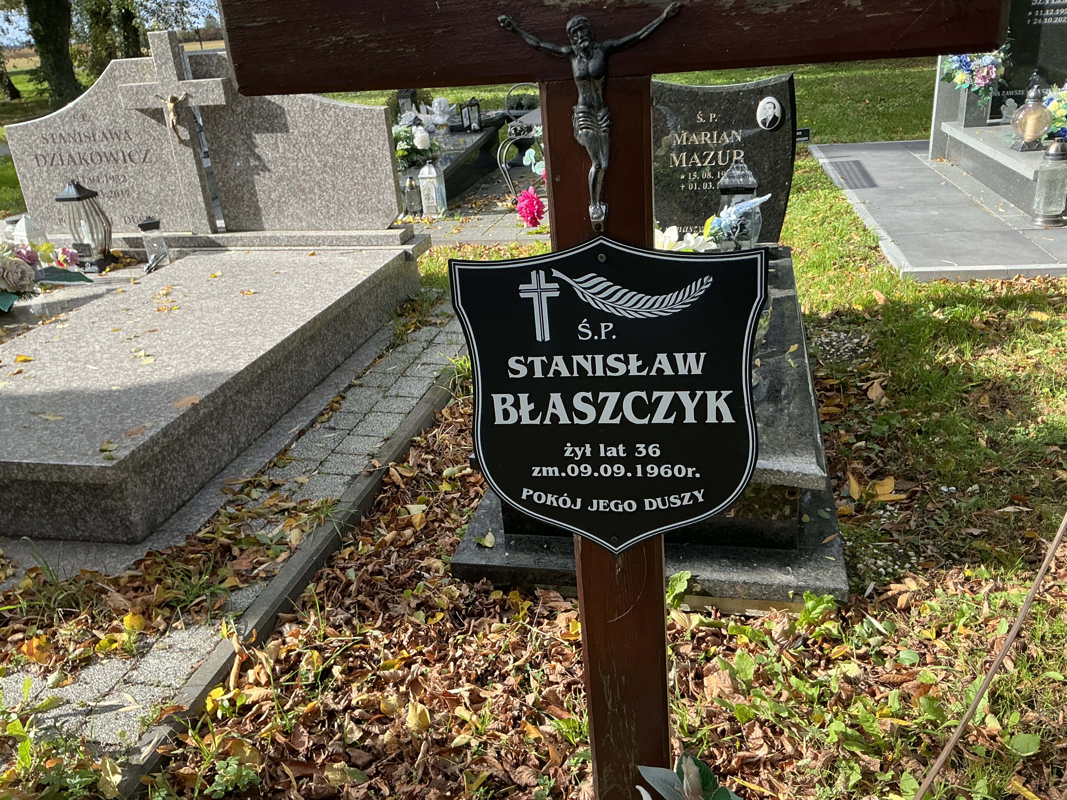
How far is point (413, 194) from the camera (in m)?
5.41
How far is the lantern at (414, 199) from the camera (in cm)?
546.0
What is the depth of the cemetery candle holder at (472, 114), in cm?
816.6
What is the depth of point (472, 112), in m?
8.09
